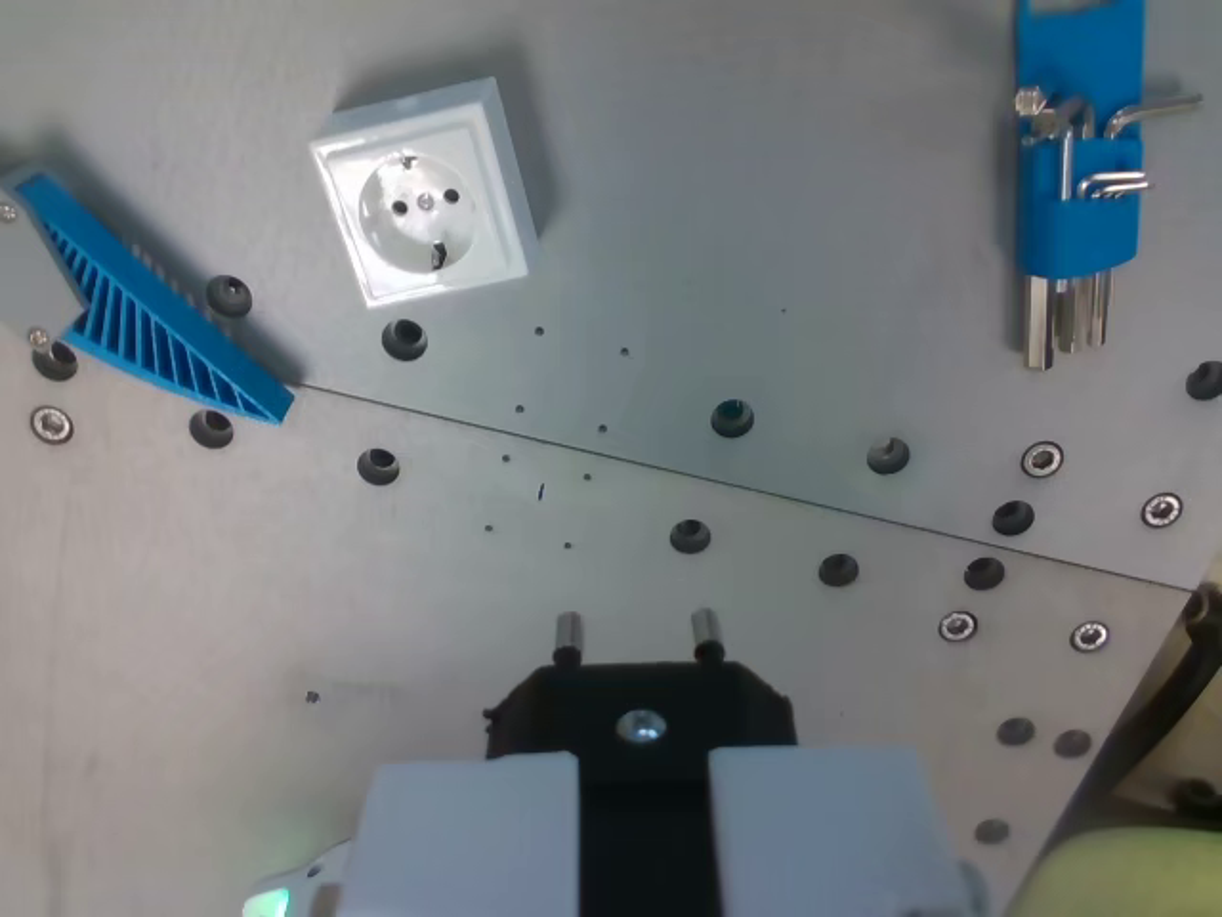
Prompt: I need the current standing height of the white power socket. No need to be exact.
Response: 0.05 m

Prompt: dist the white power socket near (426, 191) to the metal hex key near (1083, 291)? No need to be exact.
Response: 0.25 m

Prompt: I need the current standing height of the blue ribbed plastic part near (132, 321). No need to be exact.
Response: 0.03 m

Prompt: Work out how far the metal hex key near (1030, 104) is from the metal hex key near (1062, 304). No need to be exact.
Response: 0.10 m

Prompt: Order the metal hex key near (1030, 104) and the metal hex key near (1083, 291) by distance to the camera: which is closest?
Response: The metal hex key near (1030, 104)

